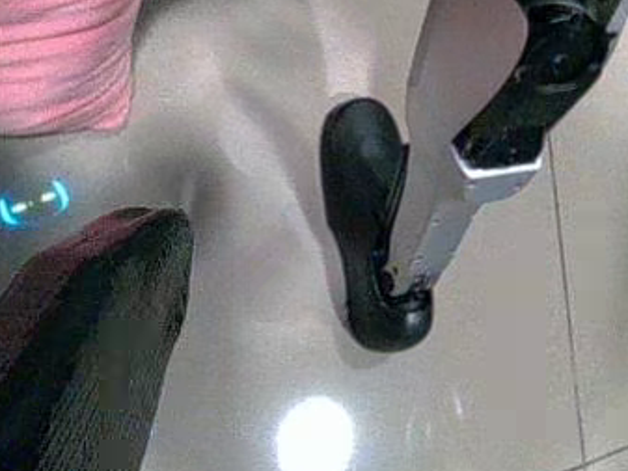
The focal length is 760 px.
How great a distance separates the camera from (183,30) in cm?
58.6

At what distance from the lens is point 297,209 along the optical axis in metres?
0.633

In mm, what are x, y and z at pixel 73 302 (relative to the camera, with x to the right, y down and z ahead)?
(-23, 6, 75)

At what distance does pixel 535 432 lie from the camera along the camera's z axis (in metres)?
0.713

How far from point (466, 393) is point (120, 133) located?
0.375 meters

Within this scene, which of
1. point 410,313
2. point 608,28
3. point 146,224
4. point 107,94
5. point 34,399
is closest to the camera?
point 34,399

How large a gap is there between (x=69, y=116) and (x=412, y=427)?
38.8 centimetres

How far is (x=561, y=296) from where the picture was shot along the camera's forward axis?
27.84 inches

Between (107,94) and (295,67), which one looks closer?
(107,94)

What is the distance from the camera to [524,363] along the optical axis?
703 millimetres

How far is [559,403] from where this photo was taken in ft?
2.357

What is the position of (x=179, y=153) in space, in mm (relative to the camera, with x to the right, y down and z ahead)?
(-103, -64, 594)

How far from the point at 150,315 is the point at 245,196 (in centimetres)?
52.7

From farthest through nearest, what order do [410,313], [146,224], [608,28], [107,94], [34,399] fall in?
[410,313] → [107,94] → [608,28] → [146,224] → [34,399]

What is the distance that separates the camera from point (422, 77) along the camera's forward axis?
454 millimetres

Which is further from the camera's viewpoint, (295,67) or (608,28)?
(295,67)

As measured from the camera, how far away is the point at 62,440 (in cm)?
7.0

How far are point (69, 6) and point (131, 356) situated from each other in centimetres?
29.5

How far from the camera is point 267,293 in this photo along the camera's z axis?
62.5 centimetres

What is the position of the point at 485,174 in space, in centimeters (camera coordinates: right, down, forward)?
(9.9, -3.6, 43.1)

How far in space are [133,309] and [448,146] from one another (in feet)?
1.232

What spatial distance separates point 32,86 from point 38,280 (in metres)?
0.352

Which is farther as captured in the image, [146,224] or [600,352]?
[600,352]
